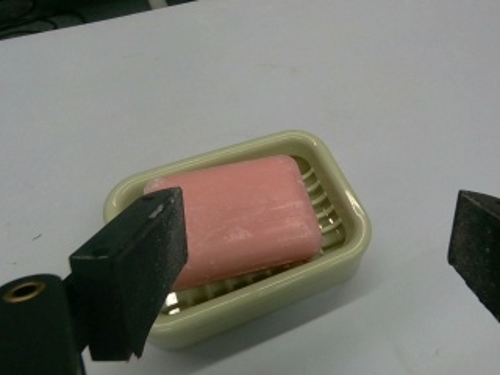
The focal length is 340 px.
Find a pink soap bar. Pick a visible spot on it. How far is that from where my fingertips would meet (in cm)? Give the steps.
Where the fingertips would meet: pixel (313, 210), depth ≈ 11.4 cm
Pink soap bar: pixel (253, 230), depth ≈ 15.0 cm
Forward = object depth - fingertip depth = 15.0 - 11.4 = 3.6 cm
Right of the fingertips ≈ -2.3 cm
Down from the fingertips ≈ 1.1 cm
Straight-line distance = √(forward² + right² + down²) = √(3.6² + (-2.3)² + 1.1²) = 4.4 cm
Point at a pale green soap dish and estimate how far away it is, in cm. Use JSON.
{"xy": [207, 308], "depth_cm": 14.5}
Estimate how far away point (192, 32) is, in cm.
29.2
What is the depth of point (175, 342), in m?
0.154
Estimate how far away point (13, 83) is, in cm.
24.9
